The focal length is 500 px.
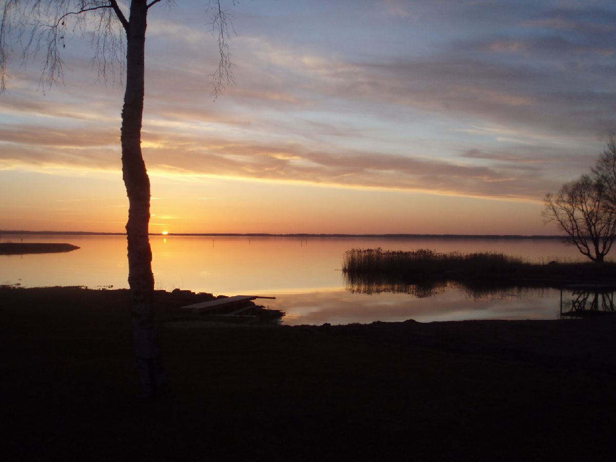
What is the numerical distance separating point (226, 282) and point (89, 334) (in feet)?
87.0

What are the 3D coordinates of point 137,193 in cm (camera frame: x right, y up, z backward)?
(-207, 45, -613)

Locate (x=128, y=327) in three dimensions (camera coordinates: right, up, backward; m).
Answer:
(-4.26, -2.29, -11.97)

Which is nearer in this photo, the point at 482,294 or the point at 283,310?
the point at 283,310

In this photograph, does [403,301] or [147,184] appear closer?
[147,184]

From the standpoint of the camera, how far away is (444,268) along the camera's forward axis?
143ft

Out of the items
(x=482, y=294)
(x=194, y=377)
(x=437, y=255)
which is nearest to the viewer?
(x=194, y=377)

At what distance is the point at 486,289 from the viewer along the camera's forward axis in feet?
111

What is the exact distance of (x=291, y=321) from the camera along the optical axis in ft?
67.8

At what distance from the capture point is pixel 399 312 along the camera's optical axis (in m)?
23.2

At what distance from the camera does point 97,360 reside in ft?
27.6

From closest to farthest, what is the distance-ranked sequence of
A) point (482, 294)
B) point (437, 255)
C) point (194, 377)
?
point (194, 377) < point (482, 294) < point (437, 255)

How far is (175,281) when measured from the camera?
123 ft

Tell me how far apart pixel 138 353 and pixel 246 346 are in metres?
4.00

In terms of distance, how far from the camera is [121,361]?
8.41 meters

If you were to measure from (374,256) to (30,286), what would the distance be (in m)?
27.4

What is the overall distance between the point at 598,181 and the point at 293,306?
106ft

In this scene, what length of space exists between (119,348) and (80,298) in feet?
33.9

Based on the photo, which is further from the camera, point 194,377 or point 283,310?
point 283,310

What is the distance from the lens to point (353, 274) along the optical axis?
43.0 m

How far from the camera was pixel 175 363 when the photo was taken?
8410 millimetres

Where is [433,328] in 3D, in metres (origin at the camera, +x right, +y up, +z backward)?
(3.26, -2.53, -12.96)

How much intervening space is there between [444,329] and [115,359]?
7.89 m
